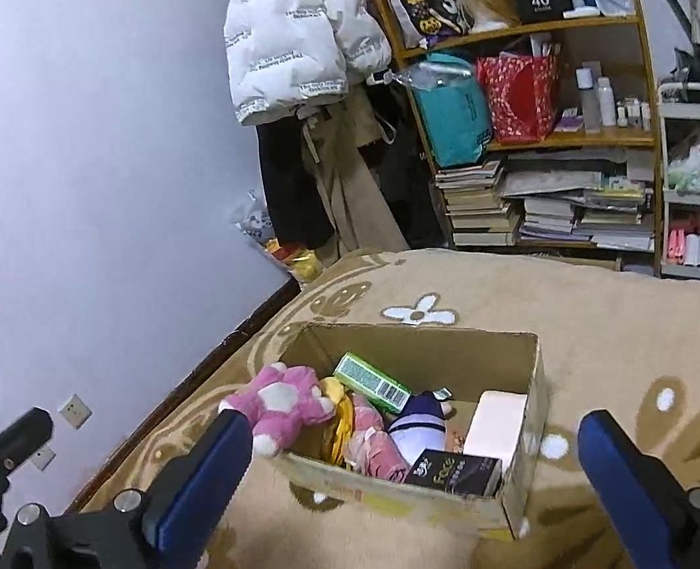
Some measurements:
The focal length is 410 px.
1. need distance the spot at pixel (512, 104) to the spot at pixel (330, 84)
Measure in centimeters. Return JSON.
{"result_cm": 48.1}
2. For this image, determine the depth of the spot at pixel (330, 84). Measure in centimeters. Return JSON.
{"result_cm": 91.9}
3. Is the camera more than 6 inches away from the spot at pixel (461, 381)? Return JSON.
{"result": true}
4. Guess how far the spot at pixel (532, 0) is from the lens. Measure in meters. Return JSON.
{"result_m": 0.758}
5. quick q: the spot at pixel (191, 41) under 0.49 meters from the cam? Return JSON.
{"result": false}
